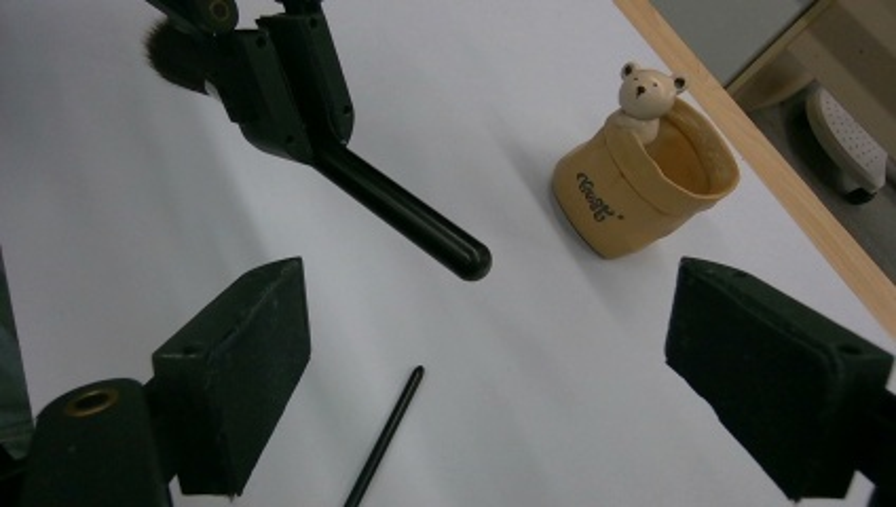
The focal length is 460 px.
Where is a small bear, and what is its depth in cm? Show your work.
Position in the image: (647, 89)
Opposite edges: (622, 85), (664, 110)
Apparent size = sqrt((664 - 622)^2 + (110 - 85)^2) = 49 px
Real size ≈ 2.5 cm
Depth = focal length * real size / apparent size = 460 * 2.5 / 49 = 23.5 cm
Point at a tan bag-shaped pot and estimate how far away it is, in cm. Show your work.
Position in the image: (632, 186)
Opposite edges: (572, 220), (714, 128)
Apparent size = sqrt((714 - 572)^2 + (220 - 128)^2) = 169 px
Real size ≈ 9.7 cm
Depth = focal length * real size / apparent size = 460 * 9.7 / 169 = 26.4 cm
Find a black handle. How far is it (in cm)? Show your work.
Position in the image: (442, 239)
Opposite edges: (389, 222), (408, 195)
Apparent size = sqrt((408 - 389)^2 + (222 - 195)^2) = 33 px
Real size ≈ 1.0 cm
Depth = focal length * real size / apparent size = 460 * 1.0 / 33 = 13.9 cm
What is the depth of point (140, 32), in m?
0.273
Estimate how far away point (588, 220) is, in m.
0.284
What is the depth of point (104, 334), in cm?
19.6
